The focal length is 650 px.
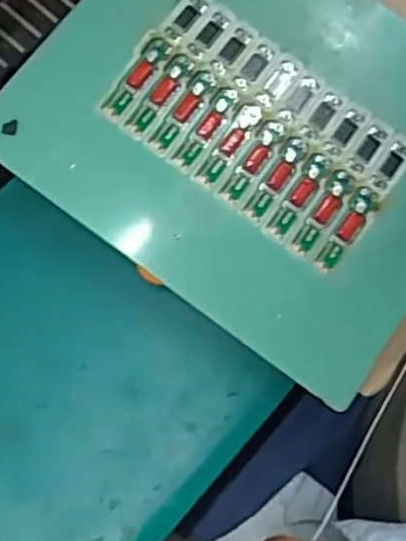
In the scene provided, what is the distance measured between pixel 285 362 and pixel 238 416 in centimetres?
4.5

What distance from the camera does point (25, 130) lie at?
1.183 ft

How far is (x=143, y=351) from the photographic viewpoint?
0.381 m

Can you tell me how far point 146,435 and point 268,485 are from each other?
17.9cm

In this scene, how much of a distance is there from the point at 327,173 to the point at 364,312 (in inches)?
3.23

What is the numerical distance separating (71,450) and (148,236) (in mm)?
125

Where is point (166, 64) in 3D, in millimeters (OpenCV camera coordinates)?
(-21, -121, 372)

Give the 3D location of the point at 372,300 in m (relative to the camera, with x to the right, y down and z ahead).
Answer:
(0.097, 0.017, 0.366)

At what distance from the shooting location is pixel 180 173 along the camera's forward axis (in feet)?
1.196

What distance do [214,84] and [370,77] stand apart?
0.311 ft

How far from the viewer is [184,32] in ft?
1.221

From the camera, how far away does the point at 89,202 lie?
0.360 m

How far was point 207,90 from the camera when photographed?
14.60 inches

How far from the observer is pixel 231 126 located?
1.211ft

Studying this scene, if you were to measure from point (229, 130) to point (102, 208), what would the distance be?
0.280 ft

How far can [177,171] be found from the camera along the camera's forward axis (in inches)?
14.36

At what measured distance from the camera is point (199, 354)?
0.380 m

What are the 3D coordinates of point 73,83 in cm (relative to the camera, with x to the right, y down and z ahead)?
(-7.4, -10.7, 36.5)
